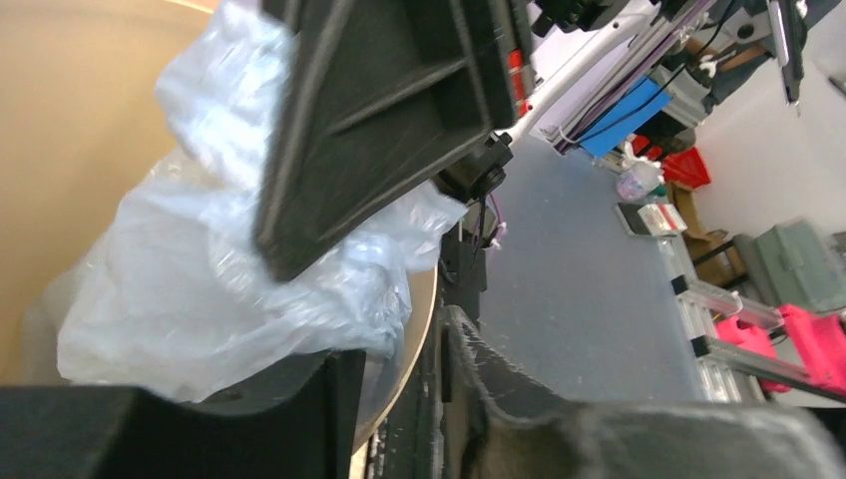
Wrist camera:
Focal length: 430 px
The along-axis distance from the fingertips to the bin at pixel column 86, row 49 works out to 127 mm.
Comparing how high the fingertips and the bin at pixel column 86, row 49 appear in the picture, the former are lower.
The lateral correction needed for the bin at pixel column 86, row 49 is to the left.
